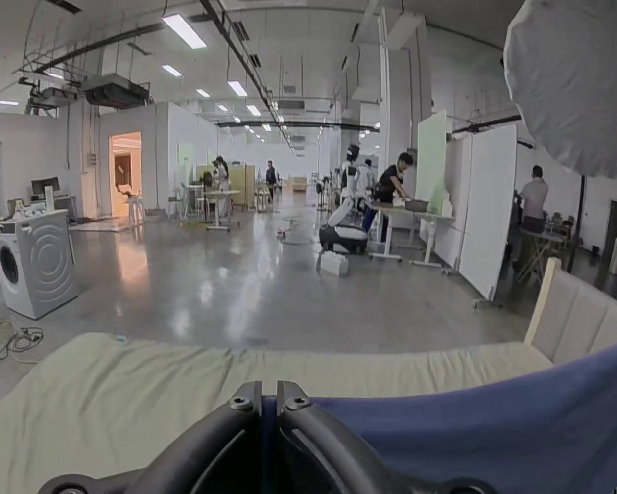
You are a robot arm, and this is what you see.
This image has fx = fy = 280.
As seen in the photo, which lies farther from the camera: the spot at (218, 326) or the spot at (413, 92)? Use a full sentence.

In terms of distance to the camera, between the spot at (218, 326) and the spot at (413, 92) the larger belongs to the spot at (413, 92).

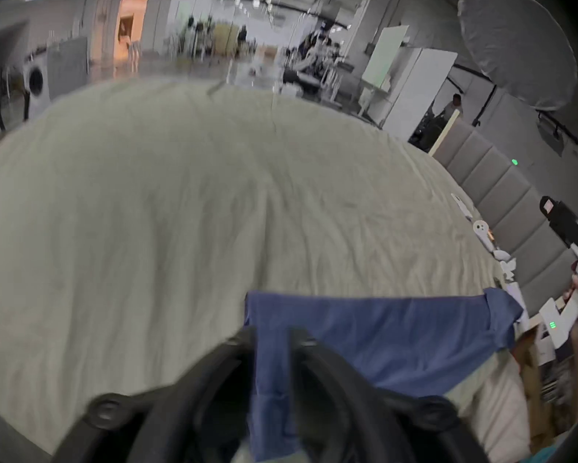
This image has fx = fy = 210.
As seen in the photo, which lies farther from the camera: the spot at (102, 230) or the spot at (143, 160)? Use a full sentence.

In terms of distance to the camera, between the spot at (102, 230) and the spot at (143, 160) the larger belongs to the spot at (143, 160).

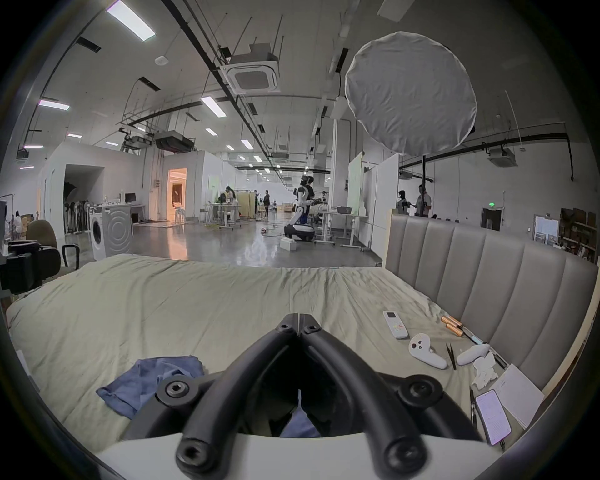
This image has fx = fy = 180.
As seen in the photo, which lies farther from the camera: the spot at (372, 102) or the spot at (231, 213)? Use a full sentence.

In terms of distance to the camera, between the spot at (372, 102) and the spot at (231, 213) the larger belongs to the spot at (231, 213).

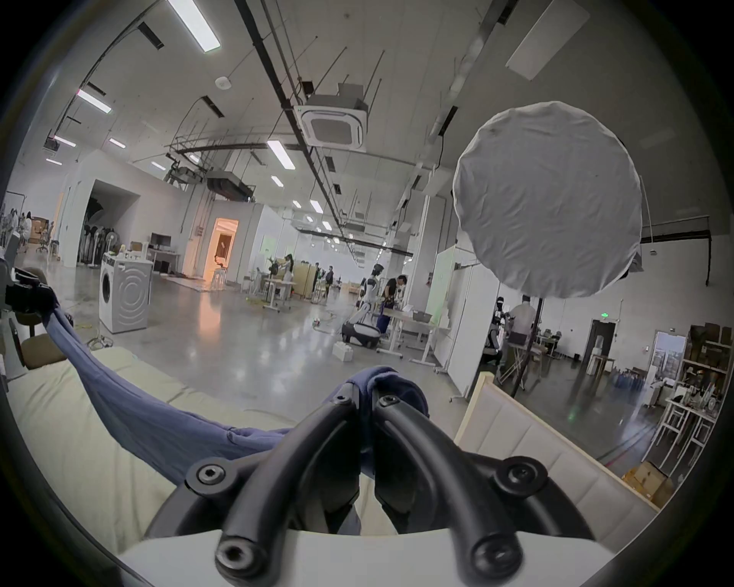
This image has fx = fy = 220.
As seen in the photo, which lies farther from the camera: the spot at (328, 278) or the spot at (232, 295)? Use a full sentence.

In terms of distance to the camera, between the spot at (328, 278) and the spot at (232, 295) the larger belongs to the spot at (328, 278).

